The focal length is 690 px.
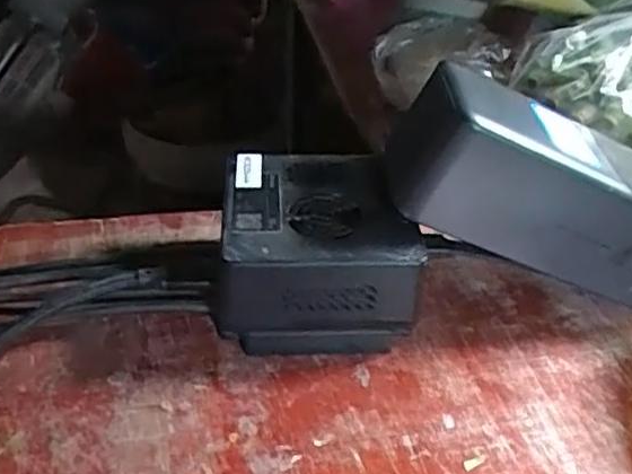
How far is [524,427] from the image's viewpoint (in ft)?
0.84

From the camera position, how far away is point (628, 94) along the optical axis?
34.4 centimetres

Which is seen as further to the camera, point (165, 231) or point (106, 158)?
point (106, 158)

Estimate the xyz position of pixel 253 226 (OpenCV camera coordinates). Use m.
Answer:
(-0.024, -0.004, 0.263)

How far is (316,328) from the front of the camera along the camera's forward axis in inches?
10.63

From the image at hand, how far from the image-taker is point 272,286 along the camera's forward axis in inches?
10.02

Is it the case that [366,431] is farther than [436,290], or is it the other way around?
[436,290]

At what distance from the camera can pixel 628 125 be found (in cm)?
34.6

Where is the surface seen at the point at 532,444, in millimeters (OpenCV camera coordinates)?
(78, 75, 250)

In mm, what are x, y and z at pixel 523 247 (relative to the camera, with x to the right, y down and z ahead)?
(83, 4, 276)

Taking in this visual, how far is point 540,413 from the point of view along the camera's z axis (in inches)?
10.21

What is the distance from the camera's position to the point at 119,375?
26.7cm

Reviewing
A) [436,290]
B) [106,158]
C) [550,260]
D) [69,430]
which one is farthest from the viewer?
[106,158]

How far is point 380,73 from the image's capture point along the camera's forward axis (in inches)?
17.76

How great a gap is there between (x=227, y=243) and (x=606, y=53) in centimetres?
23.2

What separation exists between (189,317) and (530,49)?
24.3cm

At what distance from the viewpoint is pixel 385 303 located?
0.26 metres

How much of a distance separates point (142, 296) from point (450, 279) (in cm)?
13.5

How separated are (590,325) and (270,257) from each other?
0.14 m

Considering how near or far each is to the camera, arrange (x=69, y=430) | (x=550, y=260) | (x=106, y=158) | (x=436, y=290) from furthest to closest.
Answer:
(x=106, y=158)
(x=436, y=290)
(x=550, y=260)
(x=69, y=430)

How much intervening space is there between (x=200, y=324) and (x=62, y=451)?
70mm

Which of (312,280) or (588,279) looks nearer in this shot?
(312,280)

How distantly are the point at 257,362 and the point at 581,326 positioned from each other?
5.47 inches
